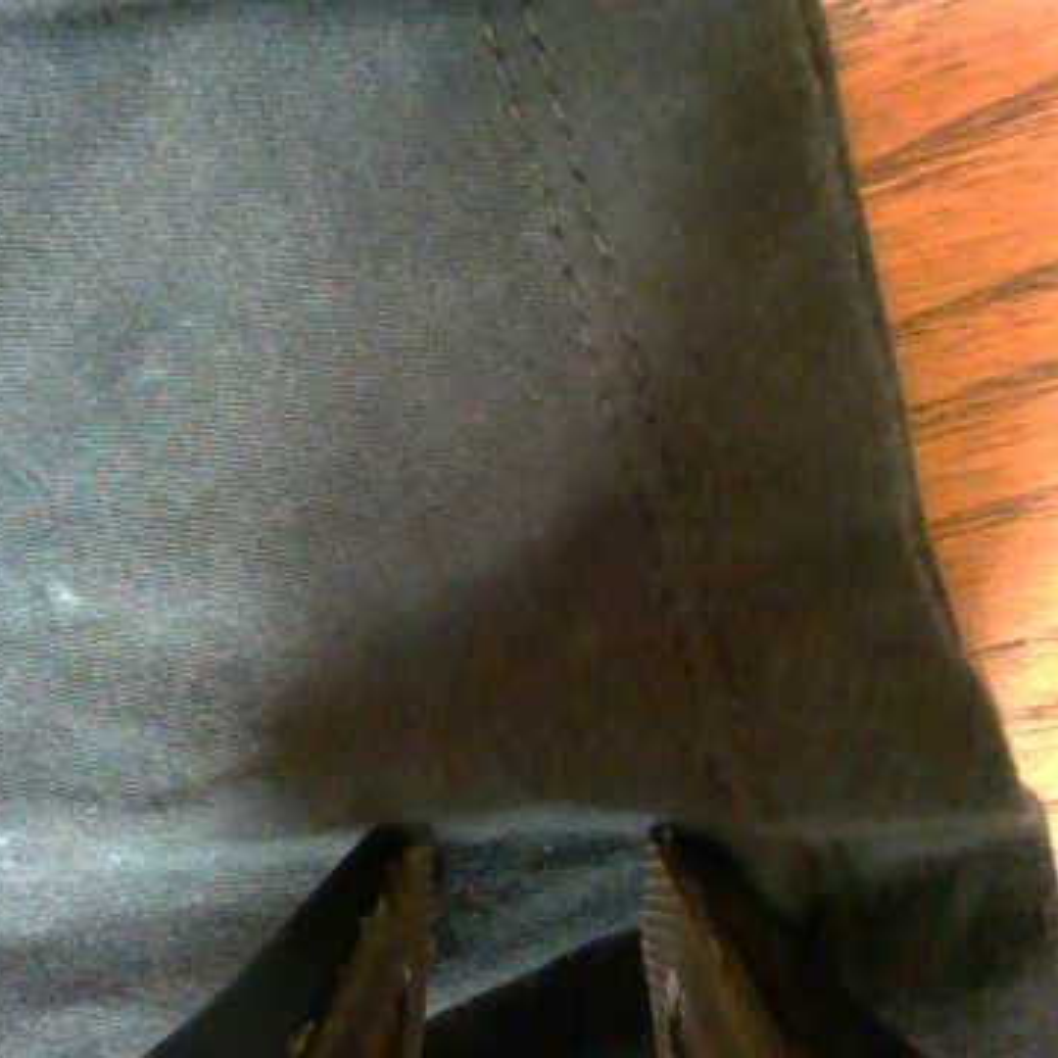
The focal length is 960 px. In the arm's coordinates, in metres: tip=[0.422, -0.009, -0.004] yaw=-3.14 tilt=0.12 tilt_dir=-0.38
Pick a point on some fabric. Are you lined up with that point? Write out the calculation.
Fabric: pixel (260, 474)
Spot straight below the gripper: (535, 858)
Gap right in the image ≈ -0.026 m
Gap up in the image ≈ 0.039 m
Image right, in the arm's axes = (cos(yaw), sin(yaw)) = (cos(-3.14), sin(-3.14)) = (-1.000, -0.002)
Image up, in the arm's axes = (-sin(yaw), cos(yaw)) = (0.002, -1.000)
Move = gap right · image right + gap up · image up = -0.026 · (-1.000, -0.002) + 0.039 · (0.002, -1.000) = (0.026, -0.039) m
Target = tip + move = (0.422, -0.009) + (0.026, -0.039) = (0.448, -0.048) m
Length of the move = √(0.026² + (-0.039)²) = 0.047 m
Lined up (within 0.02 m)? 0.047 ≥ 0.02, so no
